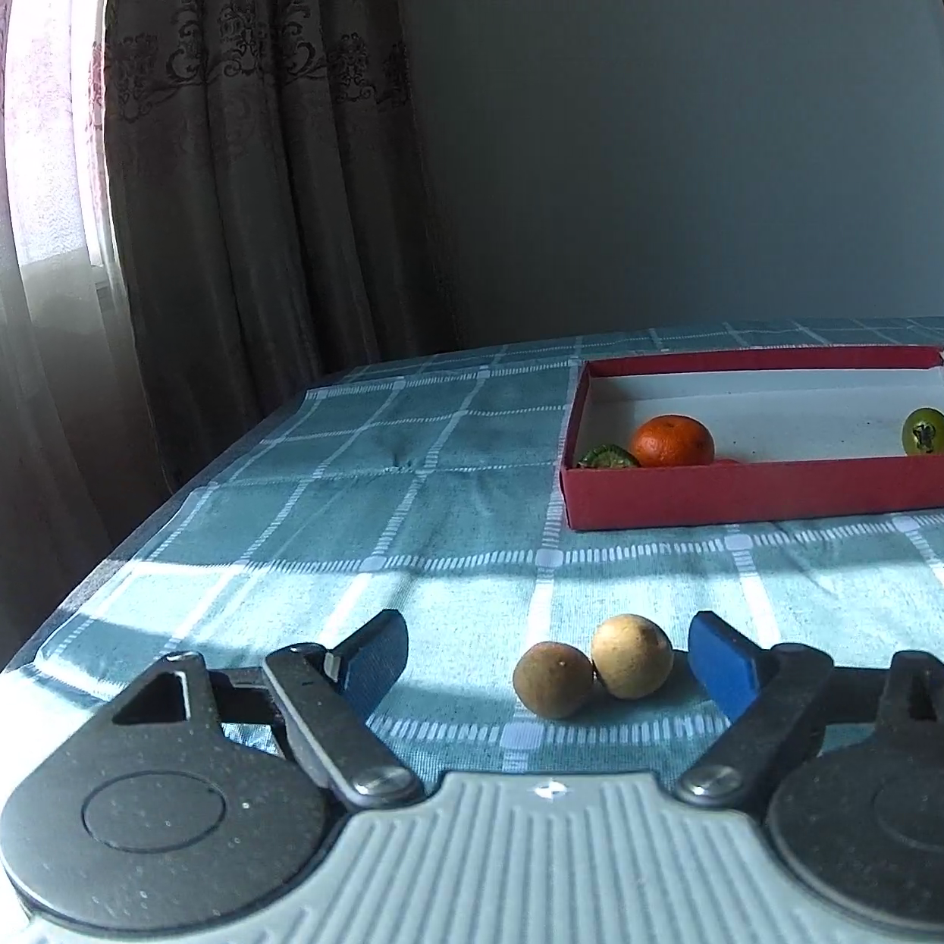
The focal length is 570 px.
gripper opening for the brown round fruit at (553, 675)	2.6 cm.
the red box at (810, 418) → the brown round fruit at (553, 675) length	28.1 cm.
